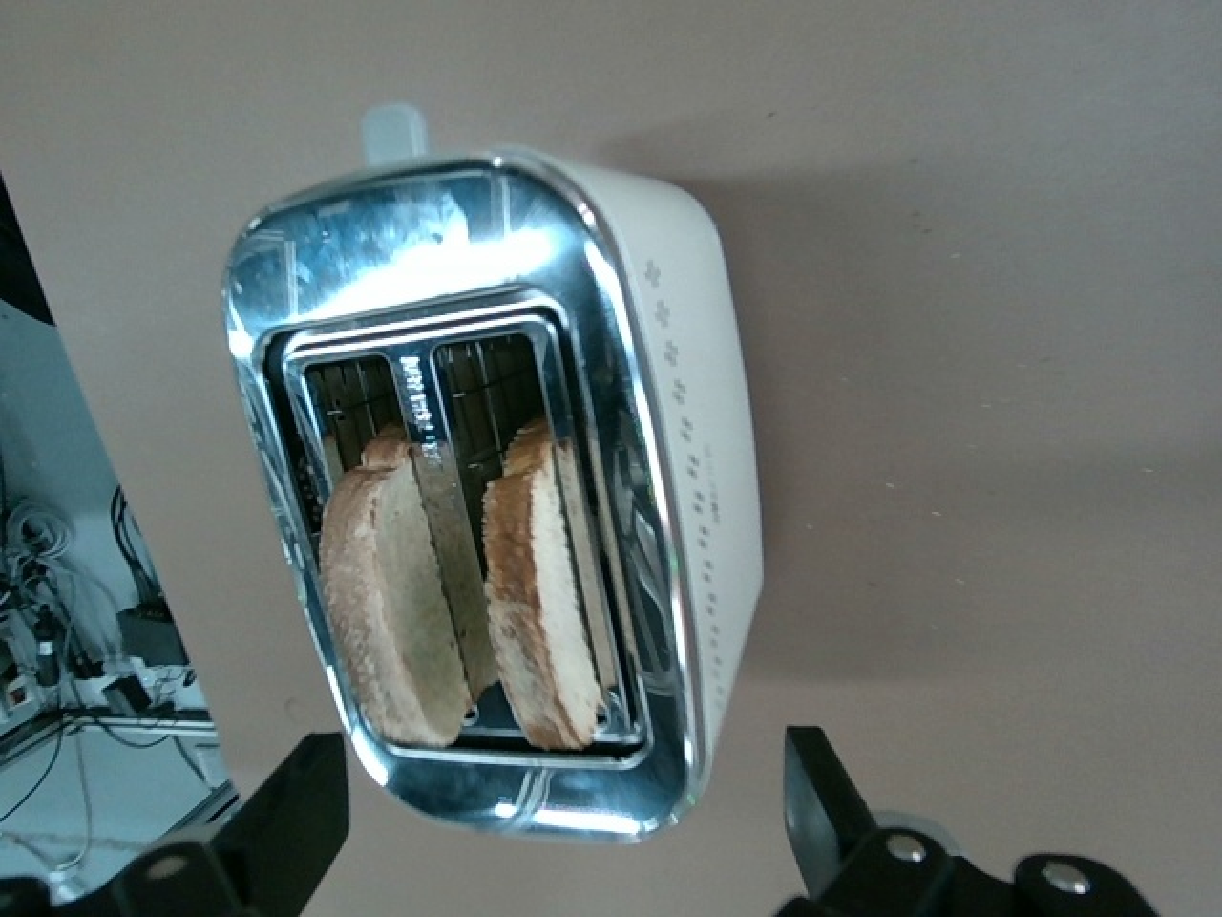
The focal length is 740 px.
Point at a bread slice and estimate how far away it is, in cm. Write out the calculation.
Pixel: (537, 621)
Opposite edges: (506, 457), (561, 748)
Size in pixels = sqrt((561 - 506)^2 + (748 - 457)^2) = 296 px
Actual size: about 9.0 cm
Depth = focal length * actual size / size in pixels = 740 * 9.0 / 296 = 22.5 cm
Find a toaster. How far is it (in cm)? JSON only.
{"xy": [455, 297], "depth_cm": 22.2}
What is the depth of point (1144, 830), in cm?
39.6
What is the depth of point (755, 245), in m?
0.37
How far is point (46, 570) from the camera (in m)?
1.60
